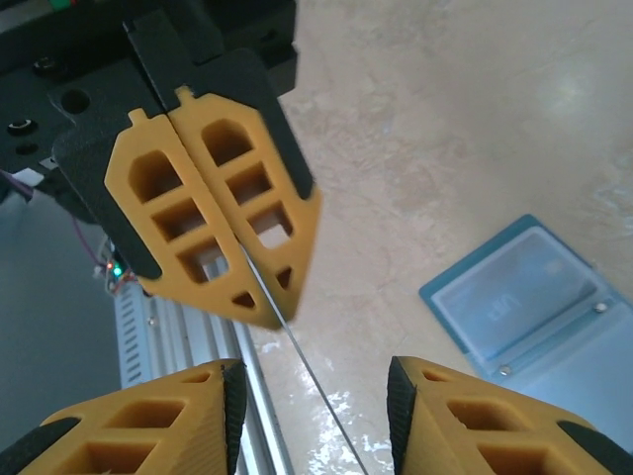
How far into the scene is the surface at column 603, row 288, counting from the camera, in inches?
9.9 in.
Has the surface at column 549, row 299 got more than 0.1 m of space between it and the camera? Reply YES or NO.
YES.
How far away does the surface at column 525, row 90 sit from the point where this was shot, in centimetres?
34.7 cm.
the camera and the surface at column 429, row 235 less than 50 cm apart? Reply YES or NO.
YES.
